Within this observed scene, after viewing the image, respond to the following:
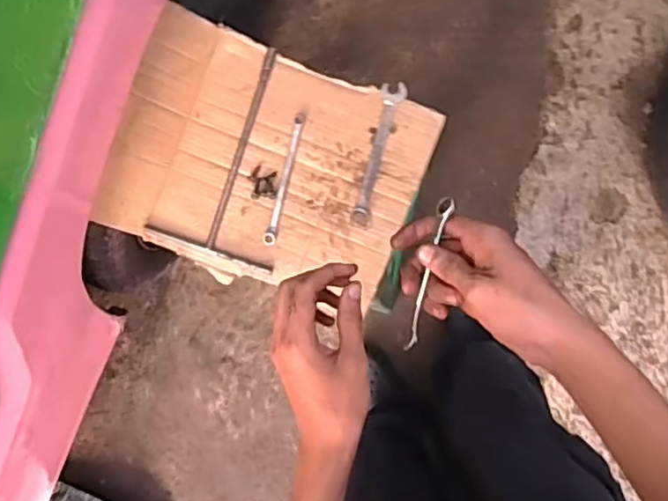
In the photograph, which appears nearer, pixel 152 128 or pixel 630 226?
pixel 152 128

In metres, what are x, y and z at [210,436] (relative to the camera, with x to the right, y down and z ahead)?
(-0.265, 0.398, 1.348)

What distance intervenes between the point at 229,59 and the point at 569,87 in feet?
2.518

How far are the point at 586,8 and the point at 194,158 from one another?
0.888 meters

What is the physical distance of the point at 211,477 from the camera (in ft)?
4.466

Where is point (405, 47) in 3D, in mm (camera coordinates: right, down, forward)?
(150, -427, 1331)

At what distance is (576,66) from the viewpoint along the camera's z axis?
4.299 feet

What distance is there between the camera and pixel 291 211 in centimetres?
89.0

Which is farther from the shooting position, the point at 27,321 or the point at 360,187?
the point at 360,187

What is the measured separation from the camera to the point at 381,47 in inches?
52.78

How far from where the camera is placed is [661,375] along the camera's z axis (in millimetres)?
1330

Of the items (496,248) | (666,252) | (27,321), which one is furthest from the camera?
(666,252)

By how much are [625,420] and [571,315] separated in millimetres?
72

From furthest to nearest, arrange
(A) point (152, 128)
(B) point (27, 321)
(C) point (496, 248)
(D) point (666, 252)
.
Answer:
(D) point (666, 252) > (A) point (152, 128) > (B) point (27, 321) > (C) point (496, 248)

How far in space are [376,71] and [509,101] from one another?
285 millimetres

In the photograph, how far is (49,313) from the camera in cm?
75.3

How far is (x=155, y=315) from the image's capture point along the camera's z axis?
1378 millimetres

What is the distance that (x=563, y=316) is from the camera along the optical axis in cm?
41.2

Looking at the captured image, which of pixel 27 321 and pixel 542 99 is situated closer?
pixel 27 321

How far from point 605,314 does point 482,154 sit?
1.396ft

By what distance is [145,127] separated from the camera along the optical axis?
2.796ft

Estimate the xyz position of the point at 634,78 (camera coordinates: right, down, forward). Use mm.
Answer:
(612, -351, 1301)

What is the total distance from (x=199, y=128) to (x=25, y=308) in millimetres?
343
